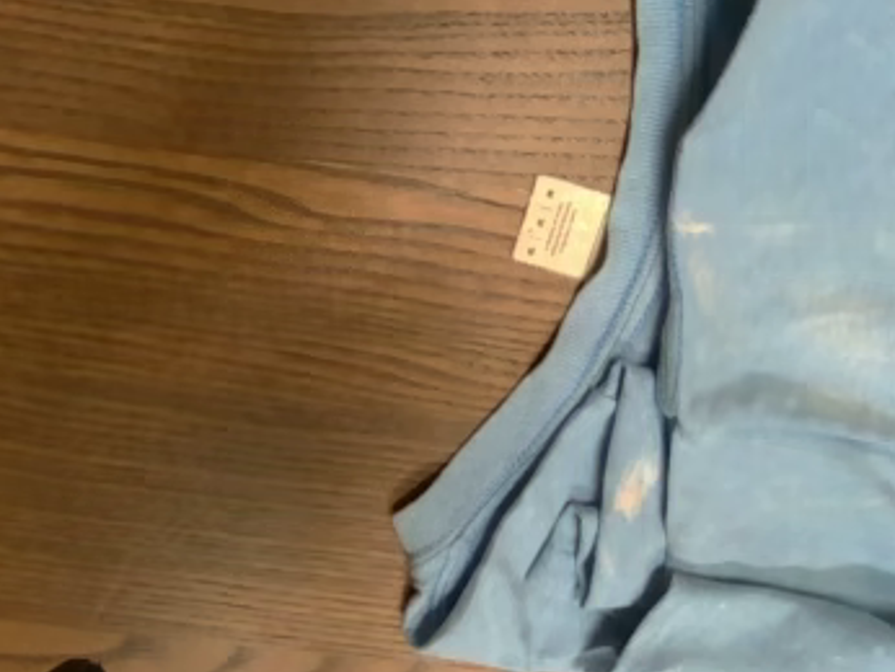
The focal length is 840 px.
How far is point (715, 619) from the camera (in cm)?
28.3
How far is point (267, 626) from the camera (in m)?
0.291
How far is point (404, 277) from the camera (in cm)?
25.5
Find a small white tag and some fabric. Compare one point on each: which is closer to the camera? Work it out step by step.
Small white tag: pixel (562, 228), depth ~ 25.2 cm
Fabric: pixel (834, 487), depth ~ 27.9 cm
Depths: 25.2 < 27.9
Closer: small white tag
